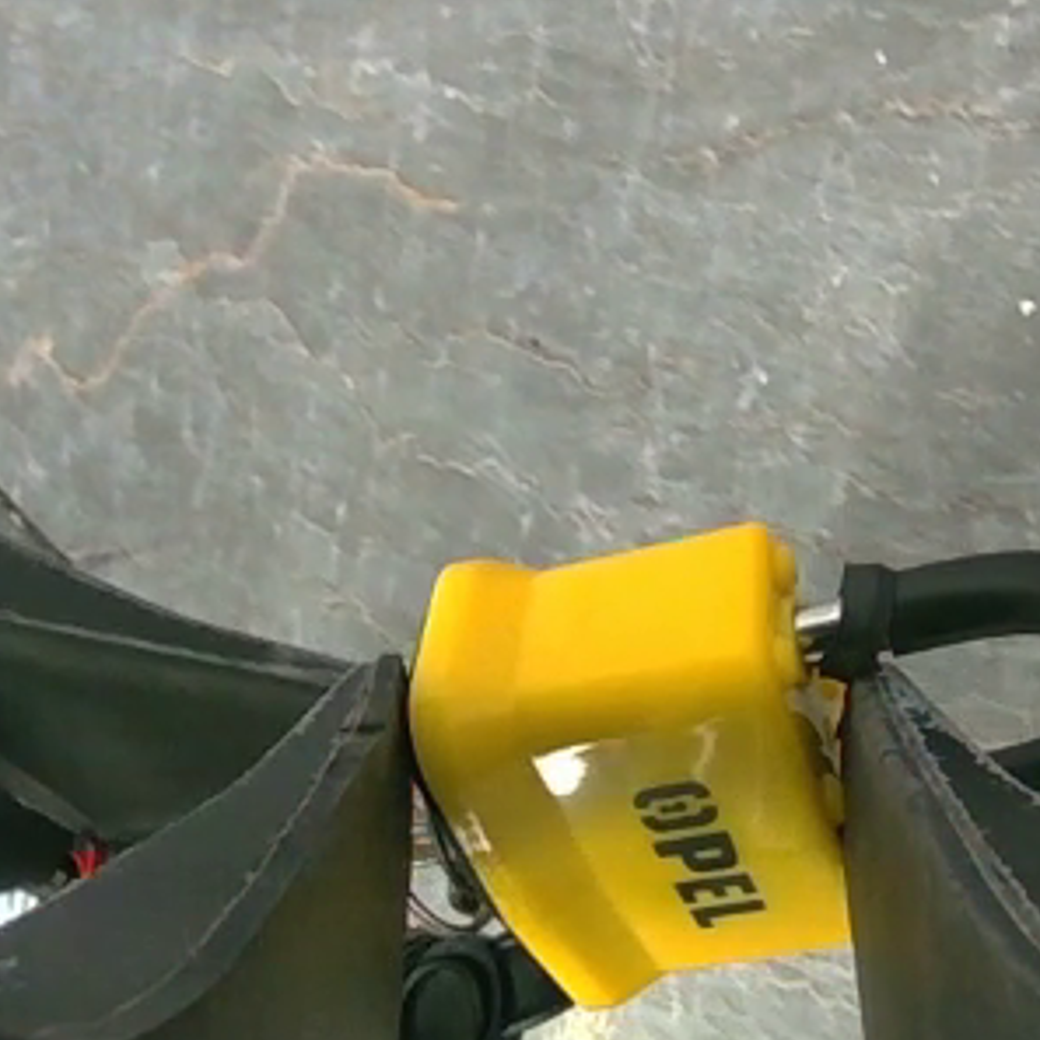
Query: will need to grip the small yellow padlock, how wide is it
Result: About 3.6cm
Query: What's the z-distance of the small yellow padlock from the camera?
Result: About 13.5cm
